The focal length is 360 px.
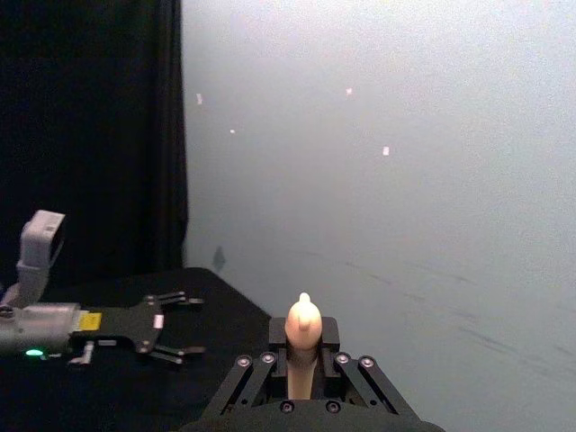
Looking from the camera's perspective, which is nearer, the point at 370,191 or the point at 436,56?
the point at 436,56

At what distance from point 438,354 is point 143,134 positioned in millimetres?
902

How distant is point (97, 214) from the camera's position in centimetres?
96.9

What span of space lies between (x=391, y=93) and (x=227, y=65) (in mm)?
471

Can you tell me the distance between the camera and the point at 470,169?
15.62 inches

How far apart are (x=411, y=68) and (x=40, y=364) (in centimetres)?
67.7

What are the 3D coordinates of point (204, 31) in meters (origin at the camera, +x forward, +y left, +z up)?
(0.878, 0.203, 0.462)

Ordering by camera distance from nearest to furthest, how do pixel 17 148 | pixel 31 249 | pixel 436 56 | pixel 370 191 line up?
pixel 31 249, pixel 436 56, pixel 370 191, pixel 17 148

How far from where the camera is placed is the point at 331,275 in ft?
1.950

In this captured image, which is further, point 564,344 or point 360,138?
point 360,138

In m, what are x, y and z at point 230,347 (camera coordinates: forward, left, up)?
(0.620, 0.097, -0.231)

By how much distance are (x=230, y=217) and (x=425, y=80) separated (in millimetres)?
545

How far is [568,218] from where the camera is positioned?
1.079ft

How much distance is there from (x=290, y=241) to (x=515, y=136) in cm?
41.2

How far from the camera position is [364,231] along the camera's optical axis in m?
0.529

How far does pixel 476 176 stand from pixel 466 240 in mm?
74

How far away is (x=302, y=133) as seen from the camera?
61.9 centimetres

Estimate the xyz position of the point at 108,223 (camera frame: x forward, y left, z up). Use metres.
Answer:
(0.990, 0.498, -0.021)

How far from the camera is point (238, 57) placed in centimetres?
76.4

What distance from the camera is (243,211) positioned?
803mm

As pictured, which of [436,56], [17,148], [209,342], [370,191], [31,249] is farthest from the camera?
[17,148]

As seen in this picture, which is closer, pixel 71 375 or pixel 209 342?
pixel 71 375

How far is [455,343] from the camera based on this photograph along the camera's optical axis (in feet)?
1.410
